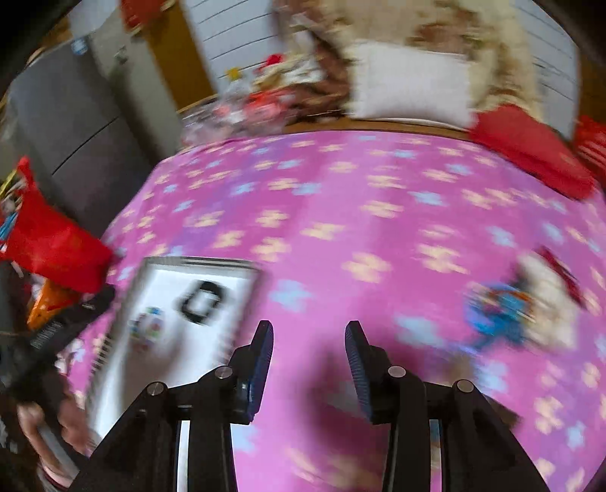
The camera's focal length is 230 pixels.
(1) Compute the depth of the point at x=264, y=106 in camera coordinates.
Solution: approximately 26.2 inches
(2) What's the depth of the point at x=293, y=203 in this frame?
Solution: approximately 14.6 inches
(3) Work out how far the point at x=388, y=171 is from the point at x=288, y=151.
Solution: approximately 9.8 inches
(4) how far away is the point at x=383, y=97 from the camera in this shot
Solution: approximately 22.3 inches
(5) If I drew a straight line from the point at x=305, y=455 to the point at x=293, y=203, how long would it be?
Solution: approximately 13.6 inches
(6) How far is the point at x=286, y=243 beyond the point at x=305, y=455 as seen from the camera?
Solution: approximately 6.2 inches
(7) quick check: the point at x=388, y=171 or the point at x=288, y=151 closer to cam?
Solution: the point at x=388, y=171
